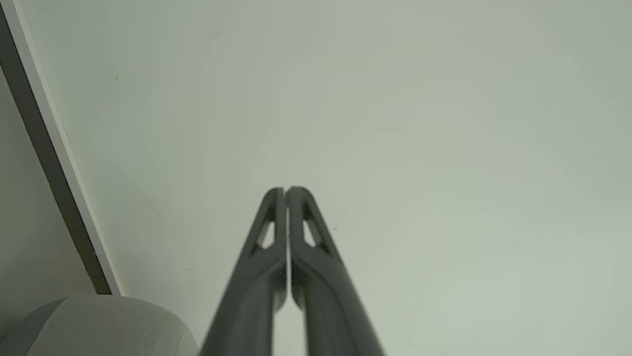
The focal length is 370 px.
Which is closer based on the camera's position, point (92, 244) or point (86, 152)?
point (86, 152)

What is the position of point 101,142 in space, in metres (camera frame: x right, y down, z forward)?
(-0.414, -0.068, 0.677)

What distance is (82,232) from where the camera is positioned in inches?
31.28

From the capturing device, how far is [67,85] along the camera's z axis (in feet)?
1.995

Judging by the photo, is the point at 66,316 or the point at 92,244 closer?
the point at 66,316

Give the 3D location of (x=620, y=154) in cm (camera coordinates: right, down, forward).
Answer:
(55.7, -4.4, 72.1)

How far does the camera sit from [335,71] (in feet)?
2.031

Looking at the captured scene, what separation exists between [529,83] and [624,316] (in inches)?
30.58

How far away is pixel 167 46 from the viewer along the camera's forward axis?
58.1 centimetres

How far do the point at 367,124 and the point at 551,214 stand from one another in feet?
1.460

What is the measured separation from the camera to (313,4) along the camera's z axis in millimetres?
558

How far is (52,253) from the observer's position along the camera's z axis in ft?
2.418

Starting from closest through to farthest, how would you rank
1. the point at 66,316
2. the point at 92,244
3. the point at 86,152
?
the point at 66,316 → the point at 86,152 → the point at 92,244

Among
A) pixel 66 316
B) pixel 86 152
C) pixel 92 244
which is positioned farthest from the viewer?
pixel 92 244

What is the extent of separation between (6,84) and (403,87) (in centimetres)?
69.2

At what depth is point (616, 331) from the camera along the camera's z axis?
1.055m

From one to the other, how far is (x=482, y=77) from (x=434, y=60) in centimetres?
8.8

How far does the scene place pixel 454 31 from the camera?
0.591 metres

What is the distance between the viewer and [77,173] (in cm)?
71.0

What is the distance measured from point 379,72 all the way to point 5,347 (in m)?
0.760

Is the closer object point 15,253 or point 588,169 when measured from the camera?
point 15,253

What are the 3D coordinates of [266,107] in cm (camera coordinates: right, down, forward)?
(-8.7, -12.6, 65.1)

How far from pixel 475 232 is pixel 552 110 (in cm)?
28.9
